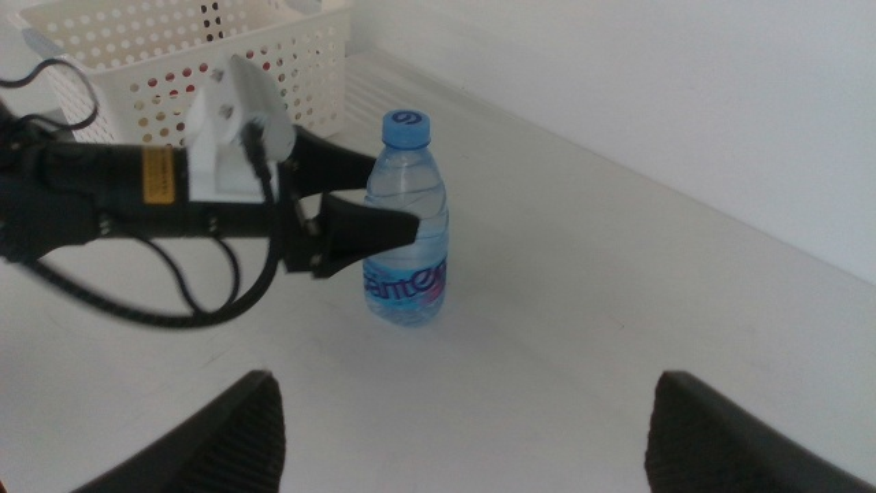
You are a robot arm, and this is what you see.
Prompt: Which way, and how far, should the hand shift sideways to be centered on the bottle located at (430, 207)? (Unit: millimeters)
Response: 13 mm left.

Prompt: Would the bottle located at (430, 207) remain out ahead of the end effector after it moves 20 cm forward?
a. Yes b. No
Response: a.

